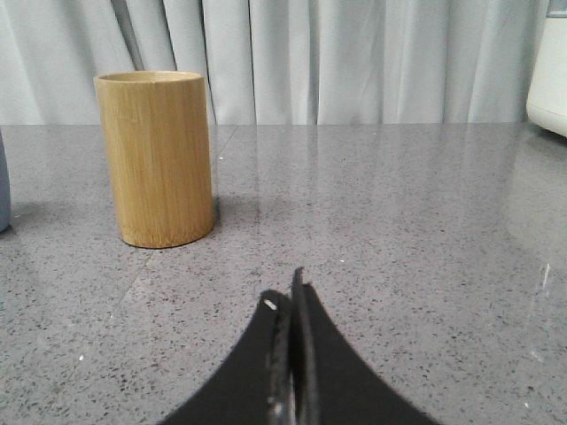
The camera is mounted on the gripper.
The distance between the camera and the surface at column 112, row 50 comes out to 71.5 centimetres.
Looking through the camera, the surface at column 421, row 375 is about 22.1 centimetres away.
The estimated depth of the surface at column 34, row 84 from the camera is 76.2 centimetres.
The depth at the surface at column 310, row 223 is 38.9 centimetres.
